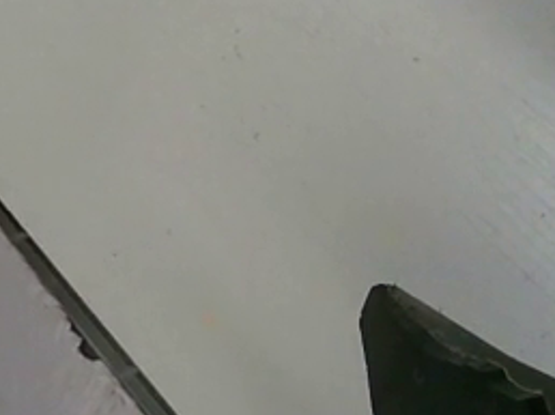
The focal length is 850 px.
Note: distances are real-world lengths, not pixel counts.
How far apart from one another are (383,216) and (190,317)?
4.27 inches

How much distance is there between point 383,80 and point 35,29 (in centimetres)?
18.6

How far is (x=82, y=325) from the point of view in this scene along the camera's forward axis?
419 millimetres

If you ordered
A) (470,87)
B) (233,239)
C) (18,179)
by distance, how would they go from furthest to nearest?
(18,179) → (233,239) → (470,87)

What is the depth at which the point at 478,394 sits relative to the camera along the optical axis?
0.10m

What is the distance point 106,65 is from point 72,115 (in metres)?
0.03

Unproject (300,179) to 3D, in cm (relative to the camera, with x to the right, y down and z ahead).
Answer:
(0.8, -1.1, 32.4)

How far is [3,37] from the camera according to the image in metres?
0.41

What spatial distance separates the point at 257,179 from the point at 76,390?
165mm

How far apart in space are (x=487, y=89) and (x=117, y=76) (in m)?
0.17

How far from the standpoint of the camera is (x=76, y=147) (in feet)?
1.29

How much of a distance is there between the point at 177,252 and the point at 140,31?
9.7 cm

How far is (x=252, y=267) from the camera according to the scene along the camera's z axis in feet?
1.13

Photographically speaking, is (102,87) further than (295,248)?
Yes

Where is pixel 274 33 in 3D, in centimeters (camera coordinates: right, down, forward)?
(-0.2, -6.5, 31.9)

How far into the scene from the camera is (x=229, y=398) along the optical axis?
366mm

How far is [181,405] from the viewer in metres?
0.38

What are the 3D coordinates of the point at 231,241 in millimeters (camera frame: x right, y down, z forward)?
(-20, 14, 349)

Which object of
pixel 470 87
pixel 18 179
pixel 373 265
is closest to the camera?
pixel 470 87

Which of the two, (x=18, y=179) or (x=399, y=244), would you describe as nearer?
(x=399, y=244)

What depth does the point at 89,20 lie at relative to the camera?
0.37 m

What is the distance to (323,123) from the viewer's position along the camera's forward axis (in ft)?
1.03

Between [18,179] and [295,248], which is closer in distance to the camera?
[295,248]
